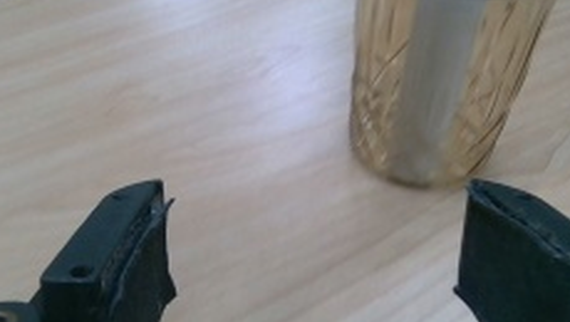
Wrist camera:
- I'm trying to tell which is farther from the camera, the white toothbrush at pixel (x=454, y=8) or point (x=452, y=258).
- Point (x=452, y=258).
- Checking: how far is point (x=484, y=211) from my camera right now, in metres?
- 0.091 m.
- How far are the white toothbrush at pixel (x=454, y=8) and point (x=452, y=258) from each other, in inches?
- 4.1 in.
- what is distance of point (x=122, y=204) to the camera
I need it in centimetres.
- 8.8 cm.
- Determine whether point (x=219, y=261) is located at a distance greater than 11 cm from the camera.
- Yes.
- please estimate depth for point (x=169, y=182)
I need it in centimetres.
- 26.4 cm.
